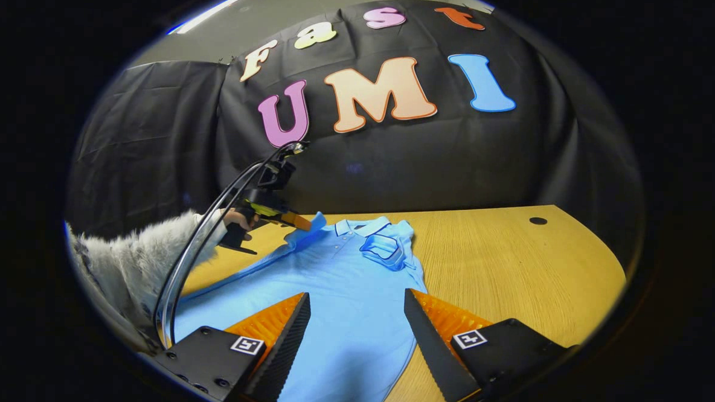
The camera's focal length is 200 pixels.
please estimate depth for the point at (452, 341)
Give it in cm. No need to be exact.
It's about 6 cm away.
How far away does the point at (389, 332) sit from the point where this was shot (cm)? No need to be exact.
The point at (389, 332) sits about 18 cm away.
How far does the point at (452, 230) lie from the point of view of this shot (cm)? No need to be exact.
It's roughly 44 cm from the lens.
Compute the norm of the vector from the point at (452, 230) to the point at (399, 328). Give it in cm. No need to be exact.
That's roughly 33 cm.
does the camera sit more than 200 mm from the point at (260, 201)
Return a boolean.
true
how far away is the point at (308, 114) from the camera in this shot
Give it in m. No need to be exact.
Depth: 0.69 m.
